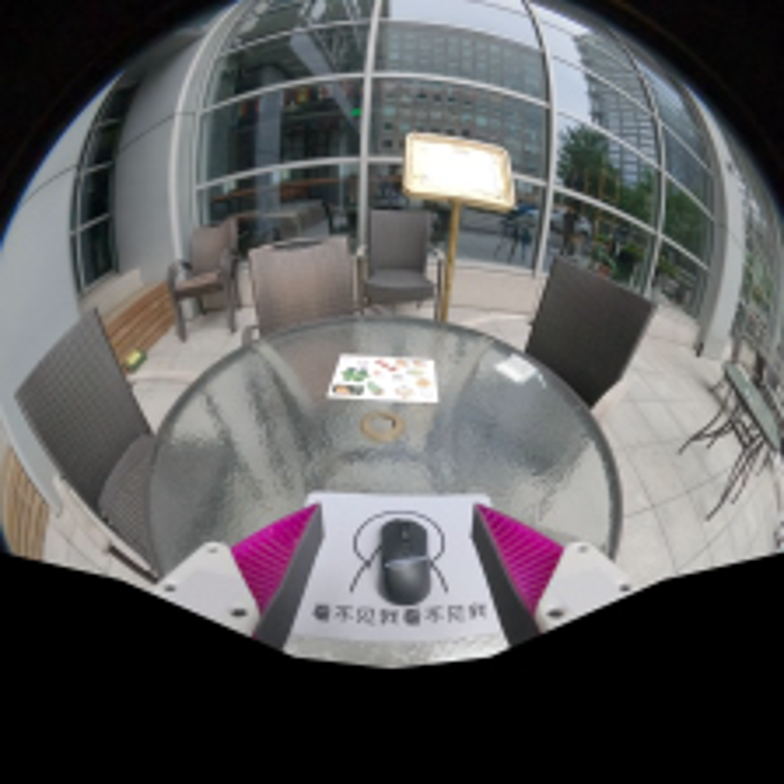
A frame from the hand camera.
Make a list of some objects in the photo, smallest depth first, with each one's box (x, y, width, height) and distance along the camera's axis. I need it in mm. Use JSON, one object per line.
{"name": "white printed paper", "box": [290, 494, 214, 150], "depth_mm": 296}
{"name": "black computer mouse", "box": [382, 518, 48, 88], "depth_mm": 325}
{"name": "colorful sticker sheet", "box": [329, 354, 109, 48], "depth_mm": 646}
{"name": "gold sign stand", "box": [402, 133, 112, 189], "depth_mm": 916}
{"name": "brown wicker chair", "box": [525, 259, 129, 147], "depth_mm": 1069}
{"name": "brown wicker chair", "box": [242, 234, 115, 109], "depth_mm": 1333}
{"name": "brown wicker chair", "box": [168, 217, 70, 126], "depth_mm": 2399}
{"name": "brown wicker chair", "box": [360, 210, 81, 102], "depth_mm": 2426}

